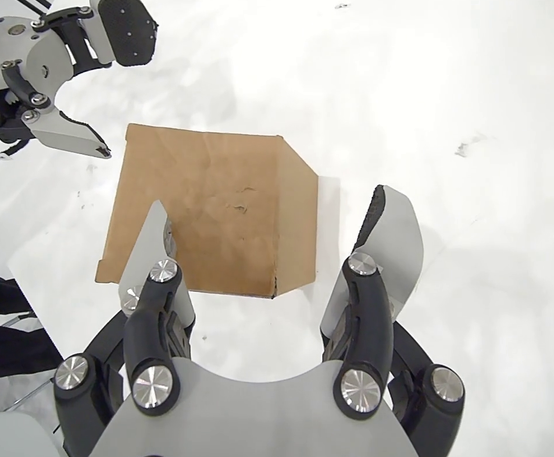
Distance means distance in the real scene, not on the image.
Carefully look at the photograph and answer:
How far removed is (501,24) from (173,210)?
25.3 centimetres

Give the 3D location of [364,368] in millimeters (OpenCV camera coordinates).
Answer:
(19, 31, 65)

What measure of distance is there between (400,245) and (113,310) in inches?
11.83

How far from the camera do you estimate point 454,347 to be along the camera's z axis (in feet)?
0.57

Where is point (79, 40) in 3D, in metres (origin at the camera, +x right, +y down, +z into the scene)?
(-0.153, -0.142, 0.188)

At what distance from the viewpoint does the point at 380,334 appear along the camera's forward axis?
70 millimetres

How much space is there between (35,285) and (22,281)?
0.108 feet

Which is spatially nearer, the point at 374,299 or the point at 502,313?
the point at 374,299

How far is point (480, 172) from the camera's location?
0.17 meters

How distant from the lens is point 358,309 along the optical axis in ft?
0.24

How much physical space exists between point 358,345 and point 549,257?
16.7 cm

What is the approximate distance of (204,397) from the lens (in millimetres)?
61

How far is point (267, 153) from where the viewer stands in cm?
13.5

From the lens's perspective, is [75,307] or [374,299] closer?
[374,299]

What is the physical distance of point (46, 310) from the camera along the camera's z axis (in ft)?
1.09

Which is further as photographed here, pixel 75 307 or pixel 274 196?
pixel 75 307

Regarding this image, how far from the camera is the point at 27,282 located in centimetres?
35.7
